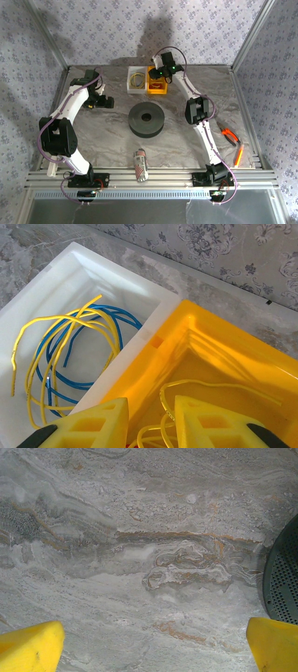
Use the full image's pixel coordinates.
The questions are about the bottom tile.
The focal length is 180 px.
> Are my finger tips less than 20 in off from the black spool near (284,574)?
yes
